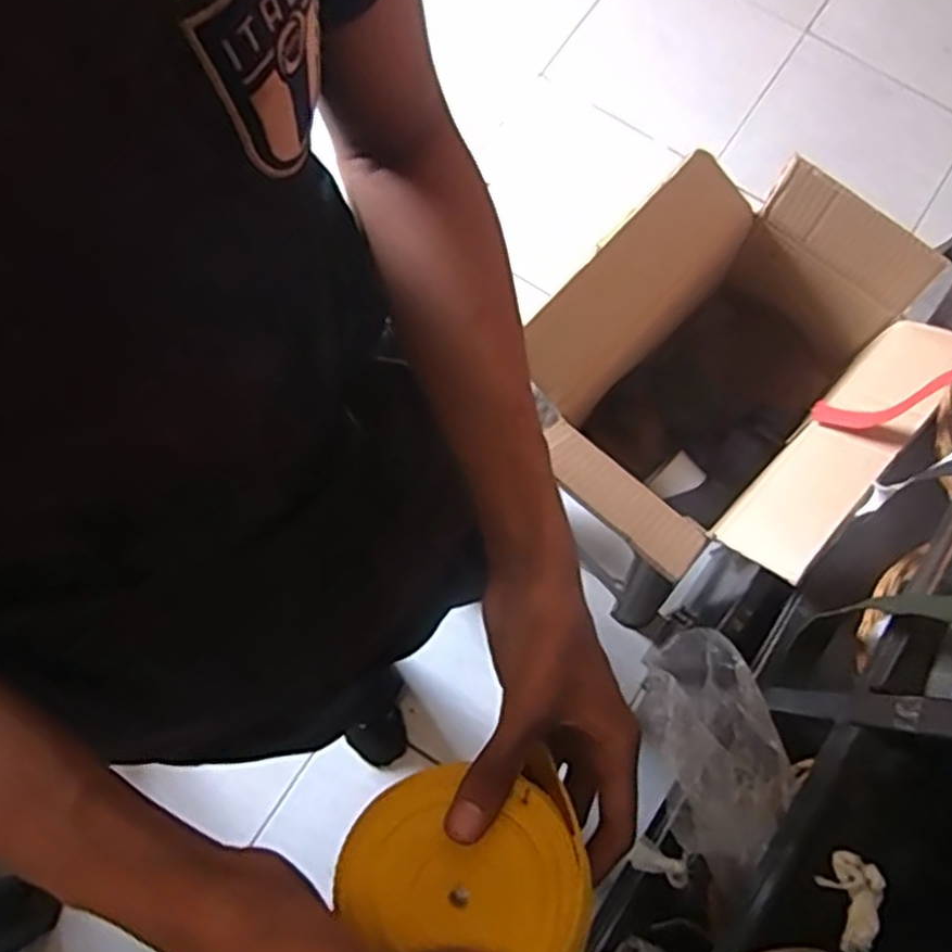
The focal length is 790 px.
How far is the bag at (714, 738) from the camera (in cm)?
52.0
